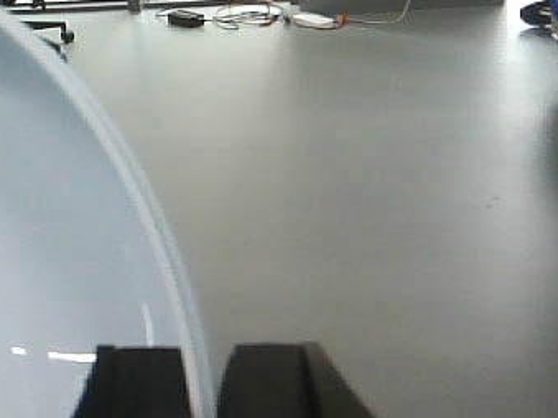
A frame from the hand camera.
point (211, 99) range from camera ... 9.8 feet
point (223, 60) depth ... 11.1 feet
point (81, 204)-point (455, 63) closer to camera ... Point (81, 204)
